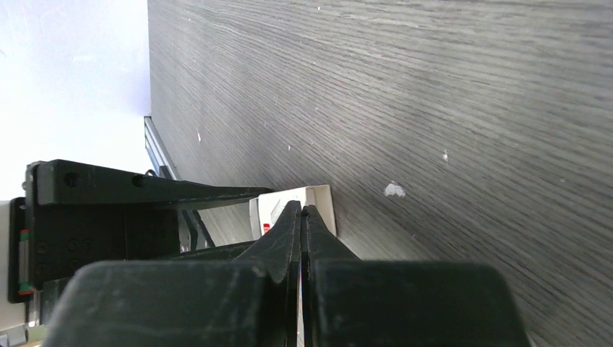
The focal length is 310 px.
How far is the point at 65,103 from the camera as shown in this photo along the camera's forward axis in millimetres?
594

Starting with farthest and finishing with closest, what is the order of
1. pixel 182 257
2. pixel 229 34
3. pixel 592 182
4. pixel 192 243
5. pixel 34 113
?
pixel 34 113 → pixel 192 243 → pixel 229 34 → pixel 182 257 → pixel 592 182

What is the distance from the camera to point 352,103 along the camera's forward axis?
0.143 meters

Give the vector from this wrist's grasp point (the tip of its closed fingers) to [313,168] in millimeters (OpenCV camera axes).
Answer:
(6, -20, 25)

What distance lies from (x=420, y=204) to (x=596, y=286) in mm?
53

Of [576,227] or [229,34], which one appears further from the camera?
[229,34]

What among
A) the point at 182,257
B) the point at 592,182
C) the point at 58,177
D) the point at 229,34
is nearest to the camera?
the point at 592,182

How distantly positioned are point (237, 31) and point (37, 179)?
16.2cm

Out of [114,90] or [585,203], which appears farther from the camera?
[114,90]

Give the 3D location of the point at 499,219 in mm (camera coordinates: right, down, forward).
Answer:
(59, 14, 95)

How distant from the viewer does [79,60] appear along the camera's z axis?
57.3 centimetres

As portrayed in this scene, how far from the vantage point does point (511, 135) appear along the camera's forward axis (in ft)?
0.295

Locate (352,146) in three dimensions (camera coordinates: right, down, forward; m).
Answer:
(0.021, -0.013, 0.146)

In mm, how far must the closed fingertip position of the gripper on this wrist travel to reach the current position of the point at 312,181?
31

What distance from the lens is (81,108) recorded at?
61.4 centimetres

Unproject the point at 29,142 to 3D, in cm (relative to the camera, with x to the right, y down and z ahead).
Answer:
(-53.5, -6.1, 59.4)

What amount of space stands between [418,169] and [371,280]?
9.3 cm

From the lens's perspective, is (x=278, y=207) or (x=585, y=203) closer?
(x=585, y=203)

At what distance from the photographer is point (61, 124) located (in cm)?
60.9

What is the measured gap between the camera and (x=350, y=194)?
151 millimetres

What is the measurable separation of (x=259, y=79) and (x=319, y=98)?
0.238 ft

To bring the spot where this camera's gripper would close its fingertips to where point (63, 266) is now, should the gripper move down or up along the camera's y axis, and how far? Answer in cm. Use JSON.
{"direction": "down", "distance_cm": 2.8}

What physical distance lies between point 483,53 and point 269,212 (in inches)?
5.32

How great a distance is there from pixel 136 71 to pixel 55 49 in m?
0.130

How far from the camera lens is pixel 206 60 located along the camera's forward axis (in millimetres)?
305

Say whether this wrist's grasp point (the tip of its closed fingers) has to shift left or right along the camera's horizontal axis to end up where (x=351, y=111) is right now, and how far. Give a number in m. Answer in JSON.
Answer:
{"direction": "right", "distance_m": 0.023}

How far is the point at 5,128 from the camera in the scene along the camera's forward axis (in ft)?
1.850
